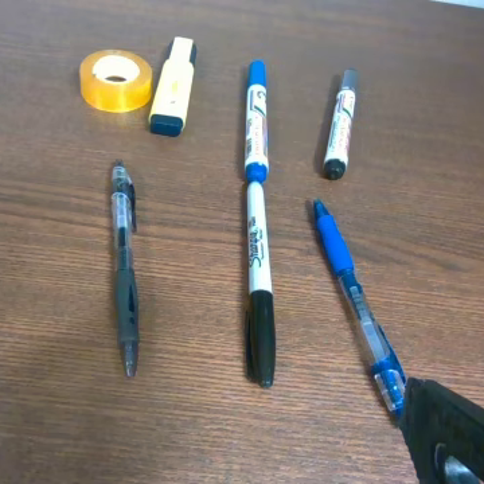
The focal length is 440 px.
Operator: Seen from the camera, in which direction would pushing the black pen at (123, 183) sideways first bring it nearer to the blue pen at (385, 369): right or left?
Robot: Right
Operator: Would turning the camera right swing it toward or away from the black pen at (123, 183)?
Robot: Away from
